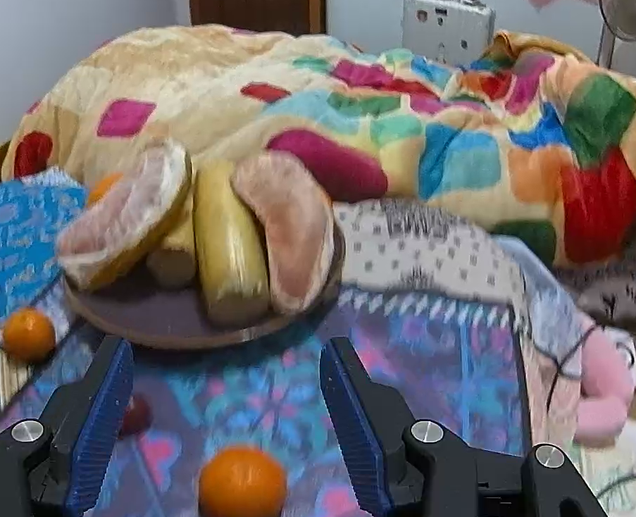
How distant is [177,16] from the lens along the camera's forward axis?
2.483 meters

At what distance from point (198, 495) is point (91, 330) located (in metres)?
0.132

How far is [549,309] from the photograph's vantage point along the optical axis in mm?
439

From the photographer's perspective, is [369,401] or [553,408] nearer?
[369,401]

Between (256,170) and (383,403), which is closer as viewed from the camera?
(383,403)

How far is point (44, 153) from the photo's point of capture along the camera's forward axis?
64.9 cm

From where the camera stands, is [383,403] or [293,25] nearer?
[383,403]

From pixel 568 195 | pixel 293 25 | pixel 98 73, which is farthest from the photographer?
pixel 293 25

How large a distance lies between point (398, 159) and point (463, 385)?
376mm

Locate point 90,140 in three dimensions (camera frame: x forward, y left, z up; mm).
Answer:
(609, 357, 190)

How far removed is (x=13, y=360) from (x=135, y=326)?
8.5cm

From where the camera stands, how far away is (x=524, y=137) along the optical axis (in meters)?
0.631

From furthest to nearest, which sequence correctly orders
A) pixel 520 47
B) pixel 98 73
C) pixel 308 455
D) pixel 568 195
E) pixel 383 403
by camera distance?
pixel 520 47 > pixel 98 73 > pixel 568 195 > pixel 308 455 > pixel 383 403

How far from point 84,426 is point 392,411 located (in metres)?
0.066

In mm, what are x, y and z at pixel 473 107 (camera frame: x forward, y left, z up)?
(671, -272, 245)

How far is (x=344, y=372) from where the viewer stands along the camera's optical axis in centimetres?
10.8

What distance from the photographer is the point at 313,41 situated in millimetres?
969

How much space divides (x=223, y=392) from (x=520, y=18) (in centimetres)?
213.8

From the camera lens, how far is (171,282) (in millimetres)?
273

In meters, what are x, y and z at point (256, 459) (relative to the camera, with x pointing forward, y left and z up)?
(0.165, 0.022, -0.083)

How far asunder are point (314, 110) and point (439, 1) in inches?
50.35

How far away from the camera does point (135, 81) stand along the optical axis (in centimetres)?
67.3

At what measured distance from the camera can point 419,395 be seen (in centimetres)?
22.6
